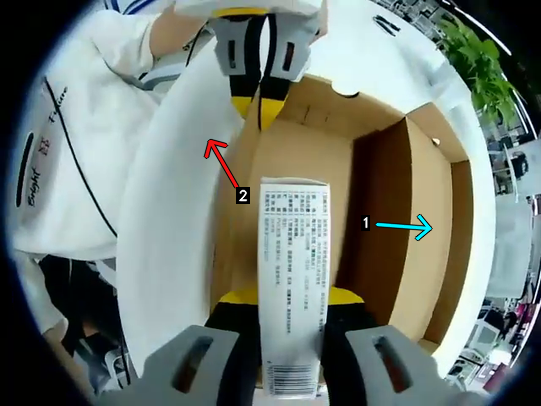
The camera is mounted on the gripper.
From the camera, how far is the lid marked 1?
Looks like 148 mm.
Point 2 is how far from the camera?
Close to 203 mm.
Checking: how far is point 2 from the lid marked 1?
~283 mm
